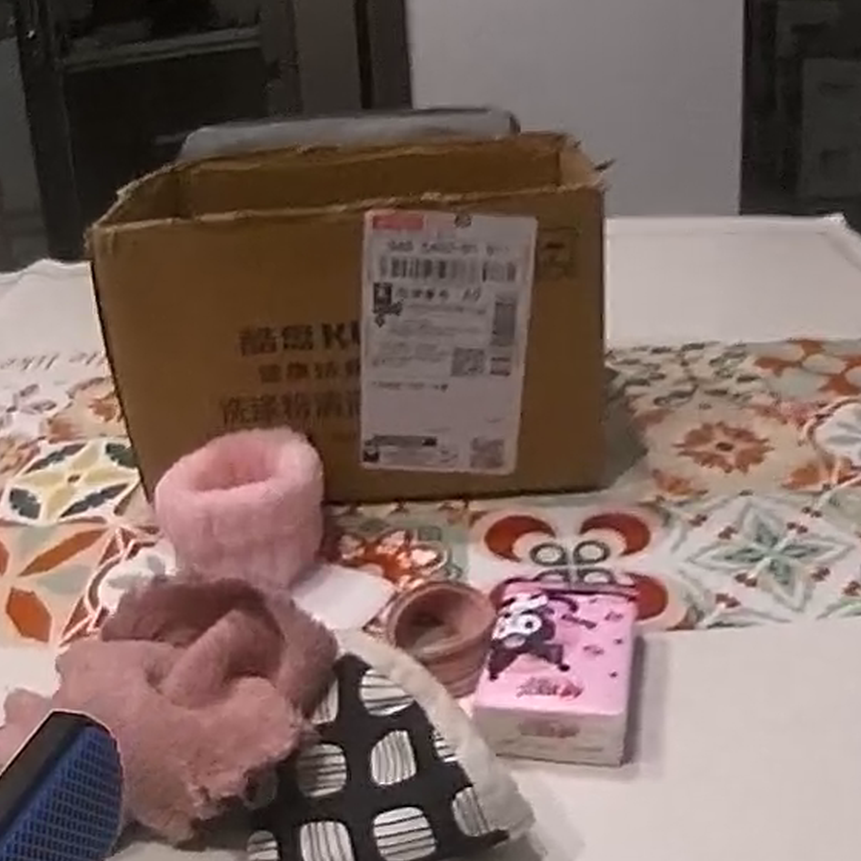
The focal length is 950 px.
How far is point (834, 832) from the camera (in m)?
0.28
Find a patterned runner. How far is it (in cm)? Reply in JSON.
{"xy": [800, 479], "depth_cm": 46.3}
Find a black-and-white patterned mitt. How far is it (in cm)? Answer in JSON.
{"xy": [388, 786], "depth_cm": 25.9}
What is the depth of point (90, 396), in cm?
58.9
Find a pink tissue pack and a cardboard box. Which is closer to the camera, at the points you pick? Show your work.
Pink tissue pack: at (559, 653), depth ≈ 32.1 cm
Cardboard box: at (261, 291), depth ≈ 39.9 cm
Compare the depths: 32.1 < 39.9
Answer: pink tissue pack
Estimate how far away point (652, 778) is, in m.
0.30
